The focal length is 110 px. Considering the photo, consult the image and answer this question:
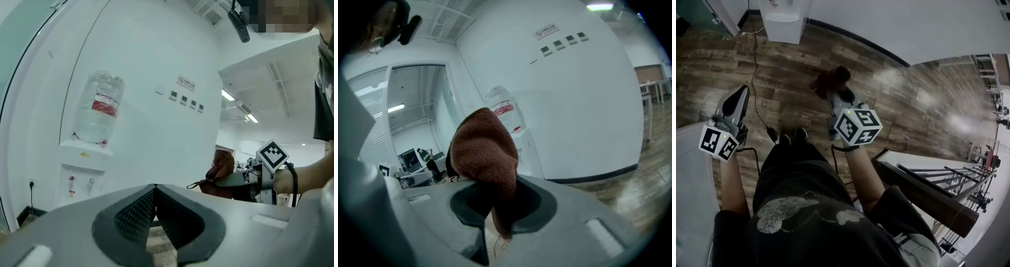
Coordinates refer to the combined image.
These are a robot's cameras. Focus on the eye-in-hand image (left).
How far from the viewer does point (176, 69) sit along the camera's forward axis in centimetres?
108.0

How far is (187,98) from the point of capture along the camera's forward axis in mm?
1156

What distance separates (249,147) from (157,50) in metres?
7.454

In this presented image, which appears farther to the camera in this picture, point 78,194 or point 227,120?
point 227,120

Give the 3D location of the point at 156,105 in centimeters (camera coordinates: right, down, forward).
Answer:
(-9.8, -26.0, 98.0)

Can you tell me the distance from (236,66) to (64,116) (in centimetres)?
200.0

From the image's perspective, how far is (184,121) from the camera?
114.8 centimetres

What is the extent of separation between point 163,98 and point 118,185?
0.891m

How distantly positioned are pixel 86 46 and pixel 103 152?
908mm

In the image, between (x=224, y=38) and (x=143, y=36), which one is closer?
(x=143, y=36)

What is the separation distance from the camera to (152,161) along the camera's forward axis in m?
0.986

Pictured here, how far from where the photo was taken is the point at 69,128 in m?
0.624

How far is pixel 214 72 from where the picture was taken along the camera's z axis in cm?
140.4

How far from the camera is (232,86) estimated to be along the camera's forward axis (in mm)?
3390

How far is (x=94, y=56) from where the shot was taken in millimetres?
676

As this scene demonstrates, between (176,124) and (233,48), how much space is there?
1.468 metres

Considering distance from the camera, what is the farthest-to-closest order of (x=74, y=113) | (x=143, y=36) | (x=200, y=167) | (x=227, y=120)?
(x=227, y=120)
(x=200, y=167)
(x=143, y=36)
(x=74, y=113)

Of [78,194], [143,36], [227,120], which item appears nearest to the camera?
[78,194]

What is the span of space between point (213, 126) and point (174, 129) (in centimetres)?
61.2

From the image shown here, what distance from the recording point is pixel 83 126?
505 mm

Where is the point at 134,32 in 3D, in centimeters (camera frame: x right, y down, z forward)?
(-30.2, -102.1, 82.5)

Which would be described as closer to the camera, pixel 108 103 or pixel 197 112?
pixel 108 103

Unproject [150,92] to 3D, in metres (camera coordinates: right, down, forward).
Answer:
(-0.147, -0.376, 0.946)
